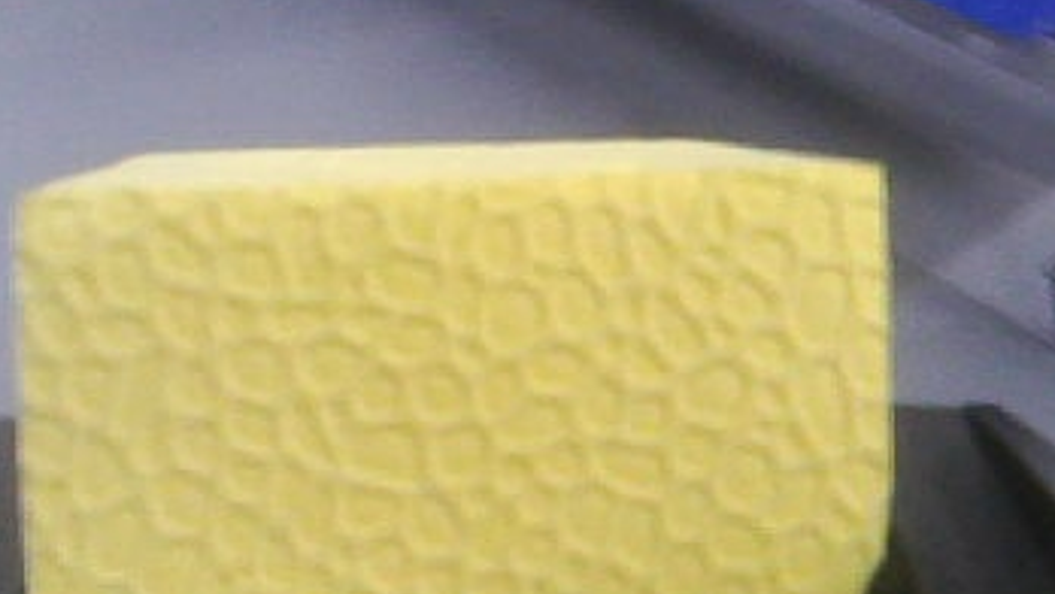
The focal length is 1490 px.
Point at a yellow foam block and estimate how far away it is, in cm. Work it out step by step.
Pixel: (447, 340)
Edge pixels: (22, 512), (886, 512)
Size in the image = 886 - 22 = 864 px
Actual size: about 5.3 cm
Depth = focal length * actual size / size in the image = 1490 * 5.3 / 864 = 9.1 cm
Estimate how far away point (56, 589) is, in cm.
8.7
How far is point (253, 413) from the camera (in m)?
0.088
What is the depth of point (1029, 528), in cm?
9.6
